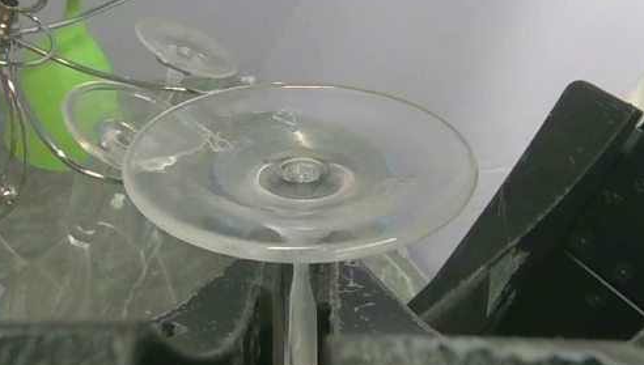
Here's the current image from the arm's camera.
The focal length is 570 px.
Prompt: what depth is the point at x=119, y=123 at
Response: 0.283 meters.

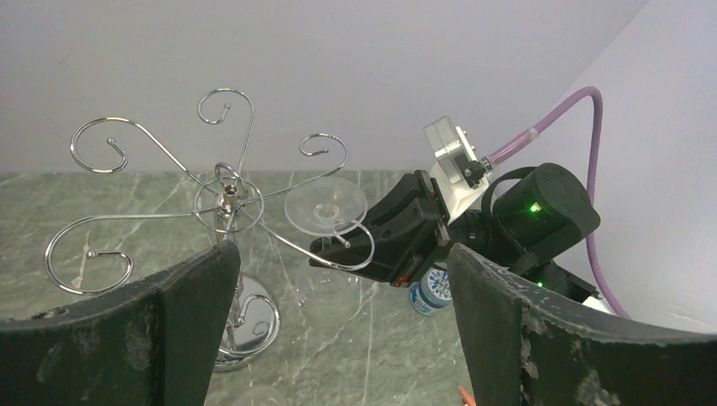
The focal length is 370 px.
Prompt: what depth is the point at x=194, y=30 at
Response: 0.482 meters.

